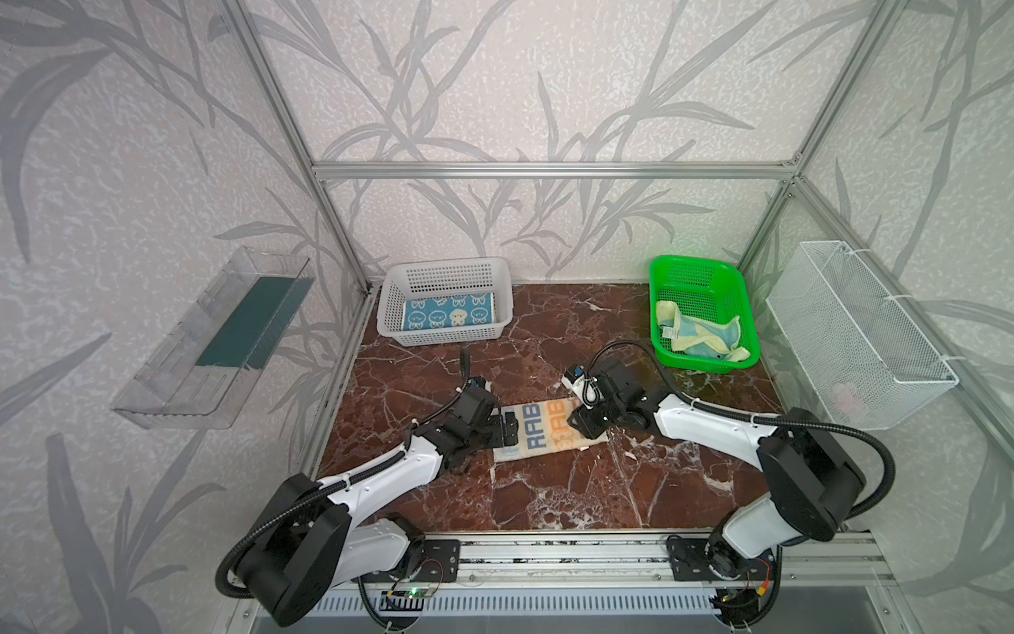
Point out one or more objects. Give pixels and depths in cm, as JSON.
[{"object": "blue bunny pattern towel", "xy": [459, 310], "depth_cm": 114.6}, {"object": "white plastic perforated basket", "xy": [469, 299], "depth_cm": 117.1}, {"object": "white wire mesh basket", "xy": [878, 373], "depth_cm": 62.5}]
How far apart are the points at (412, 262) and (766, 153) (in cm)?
101.6
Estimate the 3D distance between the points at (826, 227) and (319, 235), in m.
1.244
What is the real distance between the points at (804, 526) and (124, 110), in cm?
104.8
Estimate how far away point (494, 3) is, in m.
0.735
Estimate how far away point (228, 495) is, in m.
0.735
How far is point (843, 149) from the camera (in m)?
0.853
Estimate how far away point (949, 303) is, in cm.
63.9
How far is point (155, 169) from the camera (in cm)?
59.1
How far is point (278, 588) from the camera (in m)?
0.404
